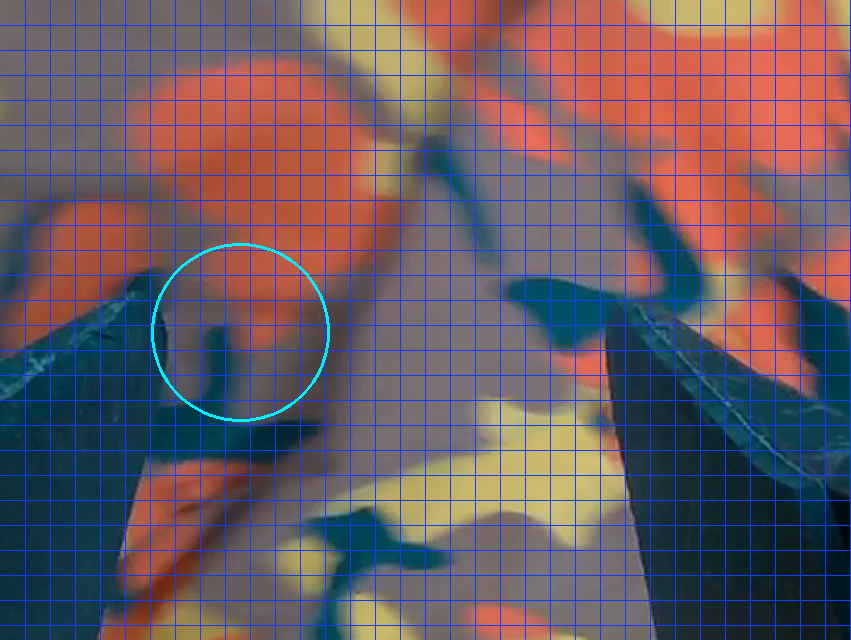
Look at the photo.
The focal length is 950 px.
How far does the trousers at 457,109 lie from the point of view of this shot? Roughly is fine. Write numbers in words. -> three hundred millimetres
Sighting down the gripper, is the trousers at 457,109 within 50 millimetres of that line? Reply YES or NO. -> NO
